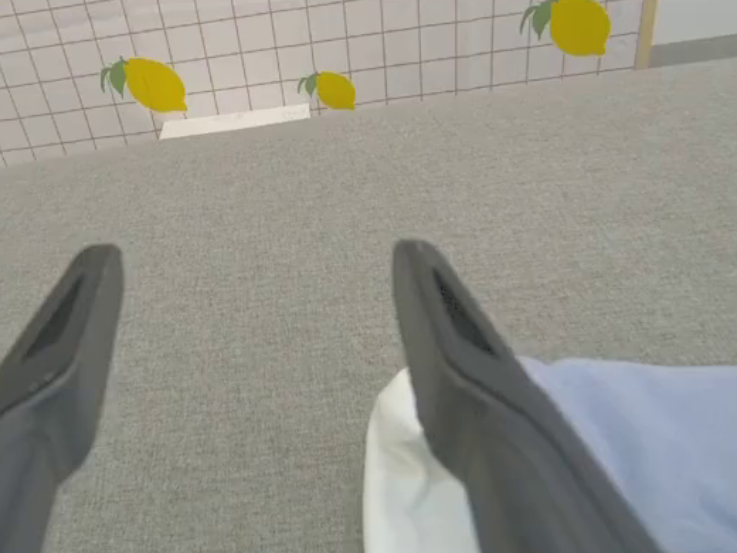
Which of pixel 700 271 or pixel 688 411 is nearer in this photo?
pixel 688 411

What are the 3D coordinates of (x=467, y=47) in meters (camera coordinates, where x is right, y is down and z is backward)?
(0.134, -0.318, -0.971)

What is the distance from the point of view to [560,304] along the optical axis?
0.304 meters

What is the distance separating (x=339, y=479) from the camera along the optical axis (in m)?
0.248

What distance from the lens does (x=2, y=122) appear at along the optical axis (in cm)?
93.1

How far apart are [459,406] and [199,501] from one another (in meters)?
0.184

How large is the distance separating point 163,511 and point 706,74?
43.3 centimetres

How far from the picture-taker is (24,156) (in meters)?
0.957

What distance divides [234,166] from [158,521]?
0.243 metres

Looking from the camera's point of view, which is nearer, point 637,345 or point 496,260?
point 637,345

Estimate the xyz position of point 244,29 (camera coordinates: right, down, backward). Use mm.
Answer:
(-166, -339, -904)

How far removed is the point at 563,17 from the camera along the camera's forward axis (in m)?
0.963

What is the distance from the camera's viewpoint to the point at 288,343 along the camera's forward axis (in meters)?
0.295

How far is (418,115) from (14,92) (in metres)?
0.714

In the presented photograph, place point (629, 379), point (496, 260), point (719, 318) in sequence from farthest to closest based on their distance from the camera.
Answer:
point (496, 260), point (719, 318), point (629, 379)

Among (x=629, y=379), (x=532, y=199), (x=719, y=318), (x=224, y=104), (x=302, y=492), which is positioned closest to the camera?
(x=302, y=492)

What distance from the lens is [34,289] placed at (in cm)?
33.8

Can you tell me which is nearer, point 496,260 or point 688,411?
point 688,411

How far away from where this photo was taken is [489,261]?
32.7 centimetres

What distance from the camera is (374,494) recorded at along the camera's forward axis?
9.10 inches

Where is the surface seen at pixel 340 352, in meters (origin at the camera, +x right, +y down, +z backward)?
(-0.012, 0.031, -0.290)

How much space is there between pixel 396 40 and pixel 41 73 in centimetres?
50.2

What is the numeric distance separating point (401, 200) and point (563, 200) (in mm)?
78
